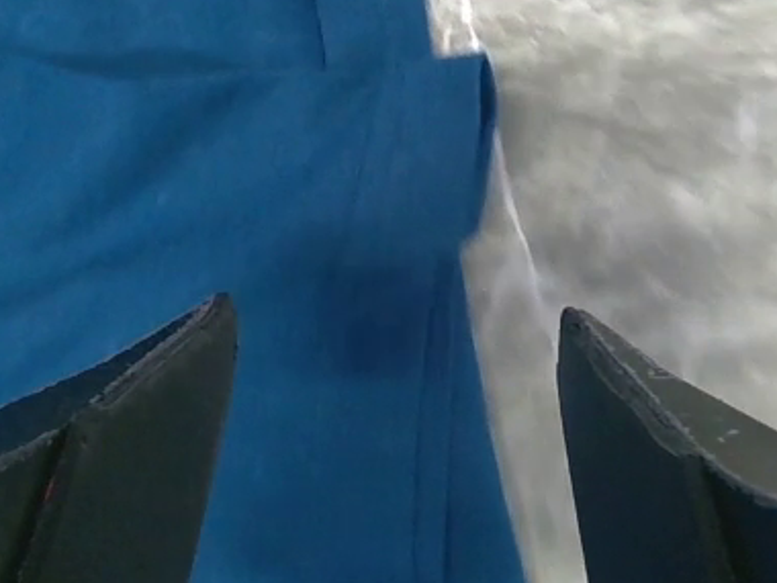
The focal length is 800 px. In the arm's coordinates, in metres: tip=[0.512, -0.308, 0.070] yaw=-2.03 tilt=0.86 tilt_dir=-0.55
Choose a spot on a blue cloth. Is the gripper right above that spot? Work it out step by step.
Blue cloth: at (109, 74)
Spot straight below the gripper: (382, 295)
Error right in the picture ≈ -0.065 m
Error up in the picture ≈ 0.052 m
Picture right, in the arm's axes = (cos(yaw), sin(yaw)) = (cos(-2.03), sin(-2.03)) = (-0.443, -0.896)
Picture up, in the arm's axes = (-sin(yaw), cos(yaw)) = (0.896, -0.443)
Move = error right * picture right + error up * picture up = -0.065 * (-0.443, -0.896) + 0.052 * (0.896, -0.443) = (0.075, 0.035) m
Target = tip + move = (0.512, -0.308) + (0.075, 0.035) = (0.587, -0.273) m
Distance to move = sqrt(0.075^2 + 0.035^2) = 0.083 m
Lined up (within 0.02 m)? 0.083 >= 0.02, so no
